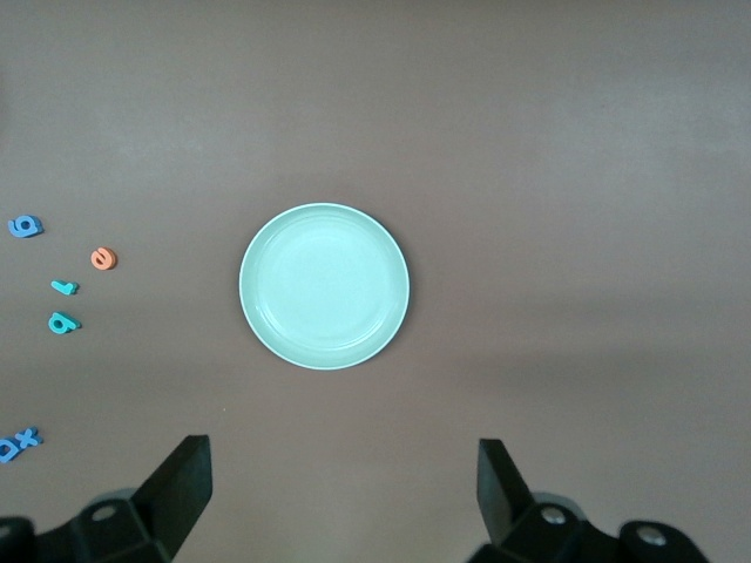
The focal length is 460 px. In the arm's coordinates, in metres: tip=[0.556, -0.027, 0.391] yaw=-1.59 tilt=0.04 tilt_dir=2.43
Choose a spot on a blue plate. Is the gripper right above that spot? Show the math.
Blue plate: pixel (324, 278)
Going straight down, the gripper lands at: (375, 284)
Error right in the image ~ -0.061 m
Error up in the image ~ 0.008 m
Image right, in the arm's axes = (cos(yaw), sin(yaw)) = (cos(-1.59), sin(-1.59)) = (-0.019, -1.000)
Image up, in the arm's axes = (-sin(yaw), cos(yaw)) = (1.000, -0.019)
Move = error right * image right + error up * image up = -0.061 * (-0.019, -1.000) + 0.008 * (1.000, -0.019) = (0.009, 0.061) m
Goal = tip + move = (0.556, -0.027) + (0.009, 0.061) = (0.565, 0.034) m
Distance to move = sqrt(0.009**2 + 0.061**2) = 0.062 m
Lined up (within 0.02 m)? 0.062 >= 0.02, so no
